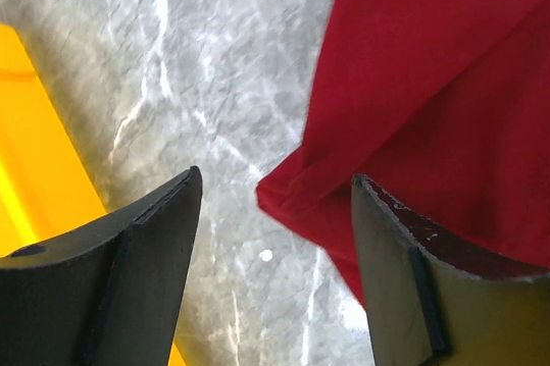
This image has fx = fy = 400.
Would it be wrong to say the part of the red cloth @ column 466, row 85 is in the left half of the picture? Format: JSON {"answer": "yes"}
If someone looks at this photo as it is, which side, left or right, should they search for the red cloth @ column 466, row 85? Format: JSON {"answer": "right"}
